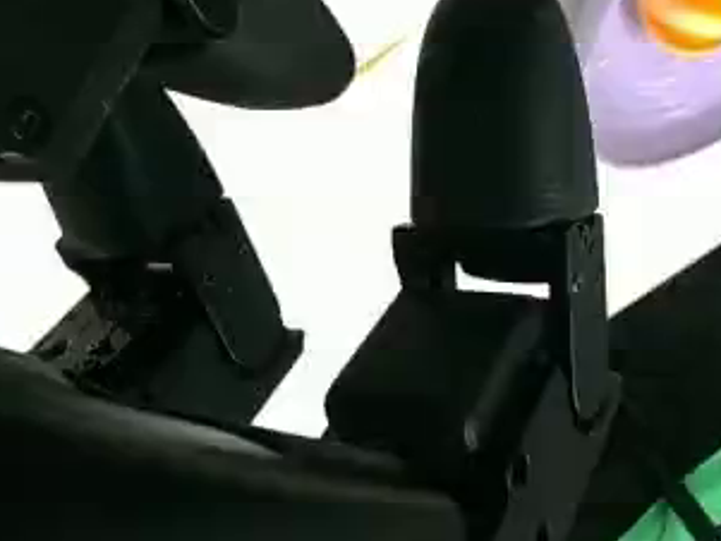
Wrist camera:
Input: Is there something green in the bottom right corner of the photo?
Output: Yes, a bit of something green shows in the bottom right corner.
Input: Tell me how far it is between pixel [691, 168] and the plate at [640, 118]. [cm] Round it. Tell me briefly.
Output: About 12 centimeters, straight-line.
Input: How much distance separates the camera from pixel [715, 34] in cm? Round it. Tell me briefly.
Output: It's 34 centimeters away.
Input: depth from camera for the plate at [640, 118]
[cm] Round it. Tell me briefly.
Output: 39 centimeters, roughly.
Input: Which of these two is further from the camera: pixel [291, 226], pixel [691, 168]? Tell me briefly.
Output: It would be pixel [691, 168].
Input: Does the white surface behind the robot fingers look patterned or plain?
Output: Plain, with no pattern
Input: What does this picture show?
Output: Black robotic fingers are seen close up over a bright white surface, with part of a light purple dish holding something orange at the top right and a bit of green at the bottom right.
